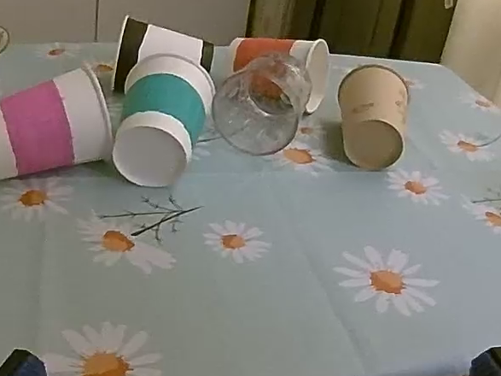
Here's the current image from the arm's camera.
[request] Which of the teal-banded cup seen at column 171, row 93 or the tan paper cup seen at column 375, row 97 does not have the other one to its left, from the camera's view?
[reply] The teal-banded cup.
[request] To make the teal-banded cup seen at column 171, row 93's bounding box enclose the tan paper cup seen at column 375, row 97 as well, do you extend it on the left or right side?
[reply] Right.
